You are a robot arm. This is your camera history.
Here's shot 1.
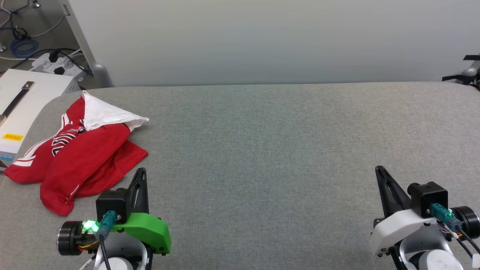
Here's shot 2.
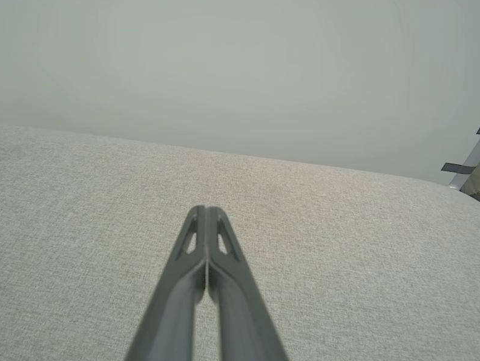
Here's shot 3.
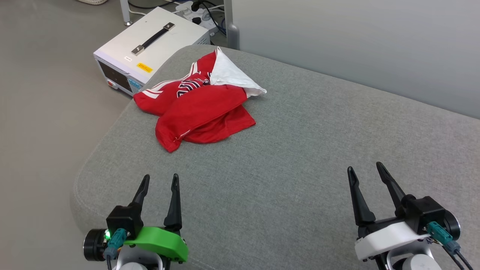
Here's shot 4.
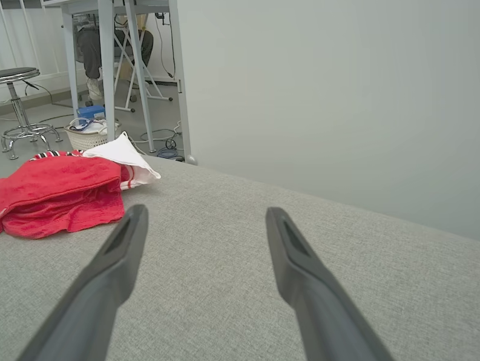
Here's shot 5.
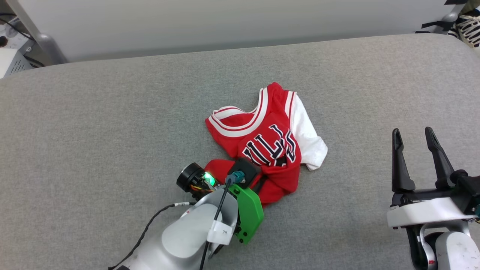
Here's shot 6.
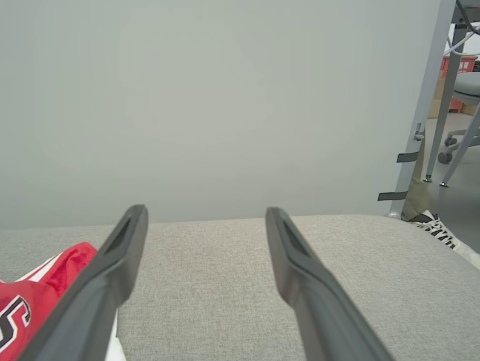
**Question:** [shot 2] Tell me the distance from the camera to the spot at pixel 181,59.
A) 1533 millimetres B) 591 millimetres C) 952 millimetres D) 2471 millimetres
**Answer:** B

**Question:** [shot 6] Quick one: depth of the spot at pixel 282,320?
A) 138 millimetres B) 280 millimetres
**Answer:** B

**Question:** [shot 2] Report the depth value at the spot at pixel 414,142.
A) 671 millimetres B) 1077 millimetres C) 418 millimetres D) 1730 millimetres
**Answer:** A

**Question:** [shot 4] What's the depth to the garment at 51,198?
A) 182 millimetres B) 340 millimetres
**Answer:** B

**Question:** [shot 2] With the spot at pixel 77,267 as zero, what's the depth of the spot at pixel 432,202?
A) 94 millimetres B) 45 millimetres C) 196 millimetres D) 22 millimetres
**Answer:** C

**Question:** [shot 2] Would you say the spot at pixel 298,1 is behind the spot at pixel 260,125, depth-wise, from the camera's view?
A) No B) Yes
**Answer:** A

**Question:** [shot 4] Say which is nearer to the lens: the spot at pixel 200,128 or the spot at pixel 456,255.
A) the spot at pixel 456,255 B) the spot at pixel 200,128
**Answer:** A

